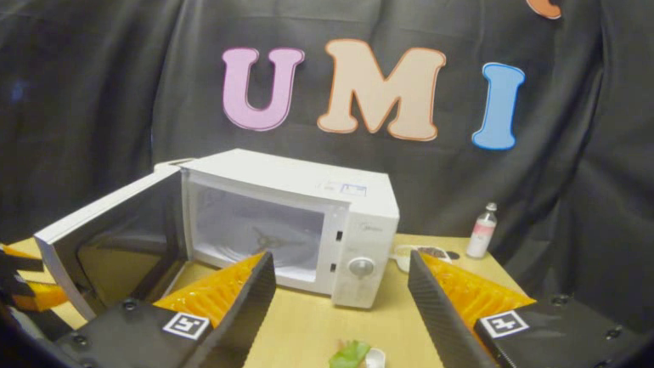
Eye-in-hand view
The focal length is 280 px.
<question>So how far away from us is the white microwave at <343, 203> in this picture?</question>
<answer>452 millimetres.</answer>
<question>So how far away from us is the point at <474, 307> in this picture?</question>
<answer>90 millimetres.</answer>
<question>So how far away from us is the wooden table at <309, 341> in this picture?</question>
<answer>407 millimetres.</answer>
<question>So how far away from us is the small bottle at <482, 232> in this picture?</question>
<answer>685 millimetres.</answer>
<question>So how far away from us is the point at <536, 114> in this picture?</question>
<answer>677 millimetres.</answer>
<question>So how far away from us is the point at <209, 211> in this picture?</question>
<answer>558 millimetres.</answer>
